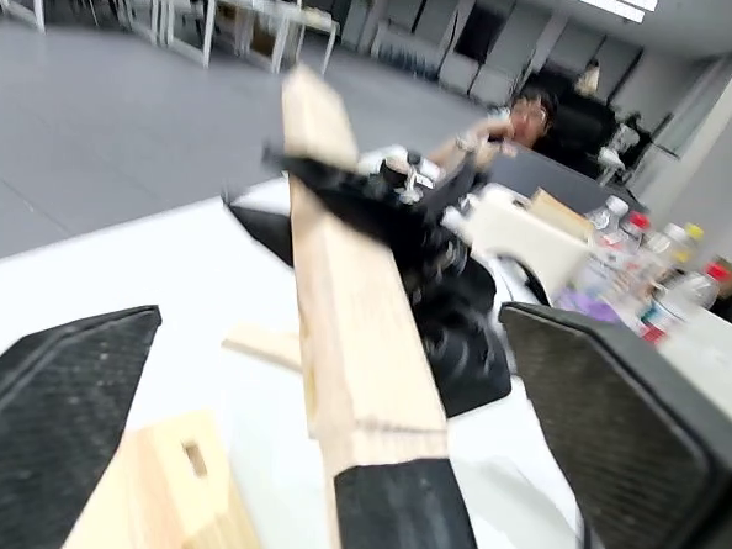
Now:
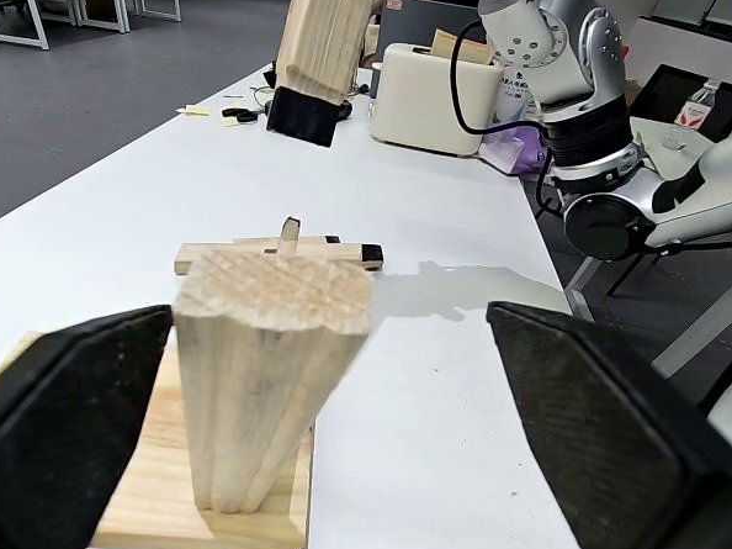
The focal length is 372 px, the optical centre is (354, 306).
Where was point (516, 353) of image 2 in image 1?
on the gripper
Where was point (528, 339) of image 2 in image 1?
on the gripper
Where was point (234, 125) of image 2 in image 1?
hidden
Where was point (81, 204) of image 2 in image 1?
[174, 257]
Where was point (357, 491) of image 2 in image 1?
out of view
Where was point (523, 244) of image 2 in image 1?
hidden
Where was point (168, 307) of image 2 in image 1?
on the gripper
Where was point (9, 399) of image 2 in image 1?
on the gripper
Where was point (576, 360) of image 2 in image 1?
on the gripper
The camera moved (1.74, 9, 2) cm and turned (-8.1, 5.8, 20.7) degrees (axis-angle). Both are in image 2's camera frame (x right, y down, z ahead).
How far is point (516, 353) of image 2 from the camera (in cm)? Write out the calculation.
In image 1: it moves with the camera, so can't triangulate
Estimated depth ≈ 8.5 cm
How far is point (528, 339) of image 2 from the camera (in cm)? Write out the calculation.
In image 1: it moves with the camera, so can't triangulate
Estimated depth ≈ 8.1 cm
